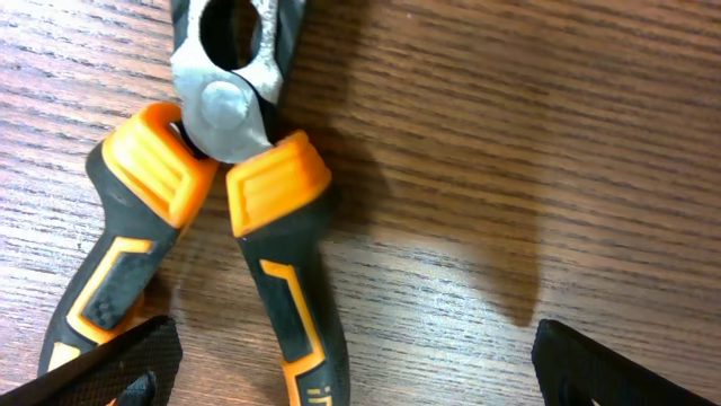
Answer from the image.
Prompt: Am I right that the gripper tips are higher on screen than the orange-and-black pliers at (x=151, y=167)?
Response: no

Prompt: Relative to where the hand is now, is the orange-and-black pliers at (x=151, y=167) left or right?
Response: left

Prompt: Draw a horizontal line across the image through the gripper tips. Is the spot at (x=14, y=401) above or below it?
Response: below

